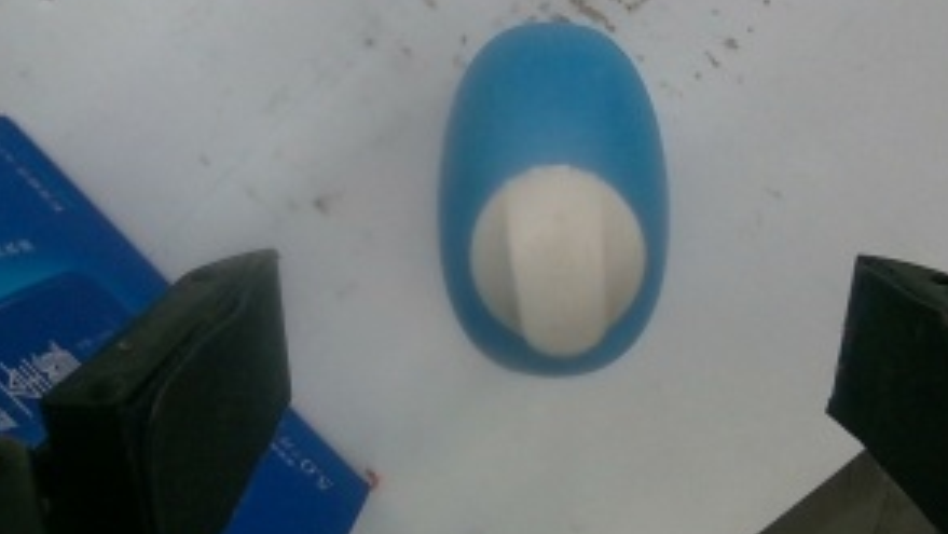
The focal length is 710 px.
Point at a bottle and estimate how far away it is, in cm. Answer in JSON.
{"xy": [554, 199], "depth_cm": 12.7}
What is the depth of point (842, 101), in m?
0.305
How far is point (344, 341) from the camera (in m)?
0.333
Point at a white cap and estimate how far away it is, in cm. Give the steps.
Position in the image: (554, 257)
Endpoints: (490, 198), (623, 311)
Size in pixels = √((623 − 490)² + (311 − 198)²) = 175 px
True size ≈ 3.2 cm
Depth = focal length × true size ÷ size in pixels = 710 × 3.2 ÷ 175 = 13.0 cm
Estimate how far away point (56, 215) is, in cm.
29.9
